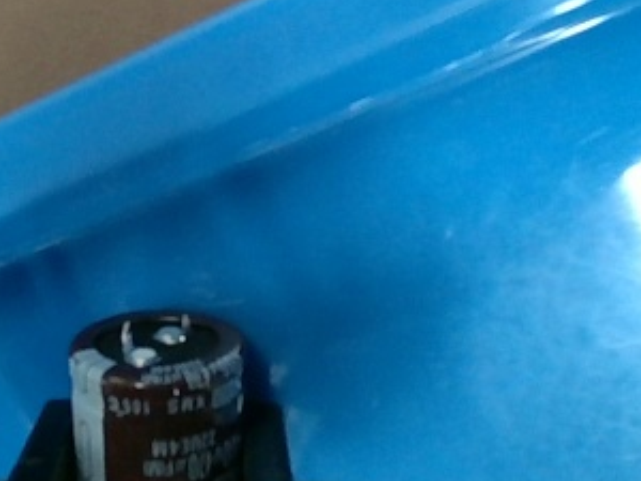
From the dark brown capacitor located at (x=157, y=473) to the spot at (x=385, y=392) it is 0.045 m.
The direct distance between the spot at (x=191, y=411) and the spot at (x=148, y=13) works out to 0.068 m.
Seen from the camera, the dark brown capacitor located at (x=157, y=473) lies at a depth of 0.134 m.
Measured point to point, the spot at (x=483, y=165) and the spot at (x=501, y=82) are 0.014 m apart.
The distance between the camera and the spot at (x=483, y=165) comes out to 0.143 m.
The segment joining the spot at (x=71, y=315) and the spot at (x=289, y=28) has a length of 0.078 m.
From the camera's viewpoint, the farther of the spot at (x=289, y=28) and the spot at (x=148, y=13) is the spot at (x=148, y=13).
